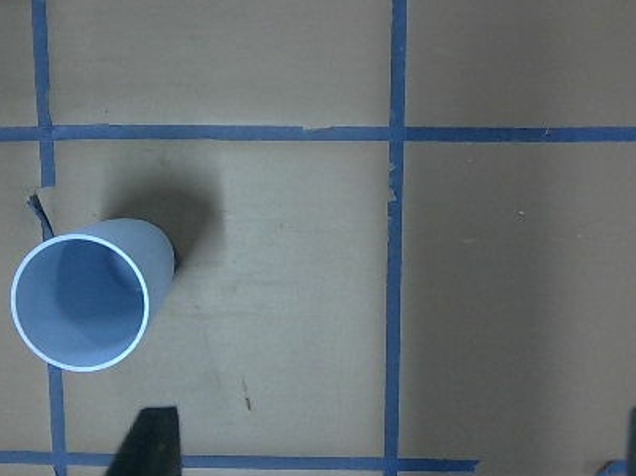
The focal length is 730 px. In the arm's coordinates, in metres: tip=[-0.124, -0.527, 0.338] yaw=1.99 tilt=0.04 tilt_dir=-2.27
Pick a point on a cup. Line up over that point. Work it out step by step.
Cup: pixel (89, 287)
Where the gripper would land: (371, 206)
Offset right in the image ≈ -0.190 m
Offset up in the image ≈ -0.049 m
Image right, in the arm's axes = (cos(yaw), sin(yaw)) = (cos(1.99), sin(1.99)) = (-0.407, 0.913)
Image up, in the arm's axes = (-sin(yaw), cos(yaw)) = (-0.913, -0.407)
Move = offset right · image right + offset up · image up = -0.190 · (-0.407, 0.913) + (-0.049) · (-0.913, -0.407) = (0.122, -0.154) m
Goal = tip + move = (-0.124, -0.527) + (0.122, -0.154) = (-0.002, -0.681) m
Distance to move = √(0.122² + (-0.154)²) = 0.196 m
Lined up before the move (within 0.02 m)? 0.196 ≥ 0.02, so no
